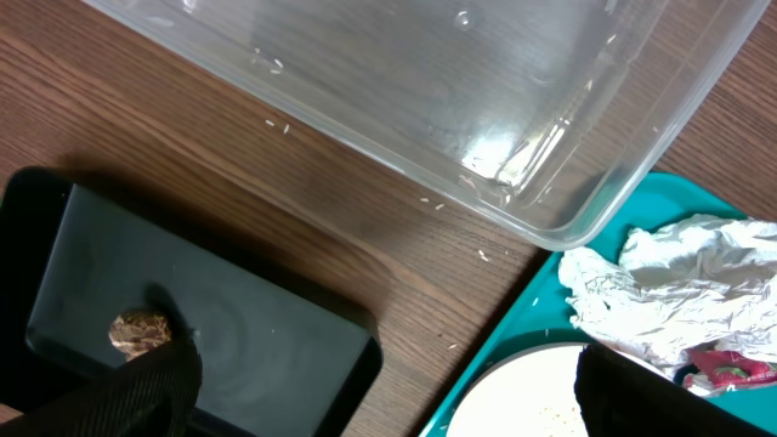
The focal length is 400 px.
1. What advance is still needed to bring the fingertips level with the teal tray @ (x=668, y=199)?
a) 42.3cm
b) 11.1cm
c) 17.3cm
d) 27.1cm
c)
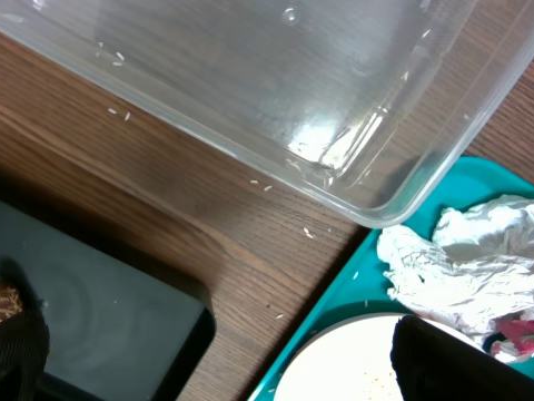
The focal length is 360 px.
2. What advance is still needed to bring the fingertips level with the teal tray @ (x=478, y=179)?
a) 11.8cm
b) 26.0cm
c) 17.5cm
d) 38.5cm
c)
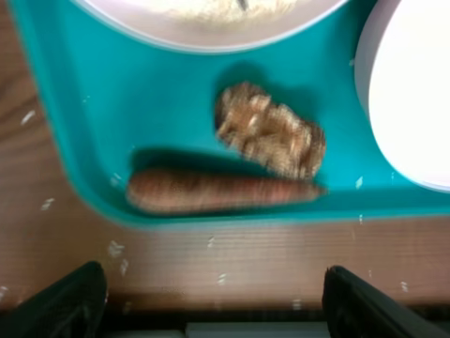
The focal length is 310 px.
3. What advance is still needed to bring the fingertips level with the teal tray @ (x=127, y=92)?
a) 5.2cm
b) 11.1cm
b)
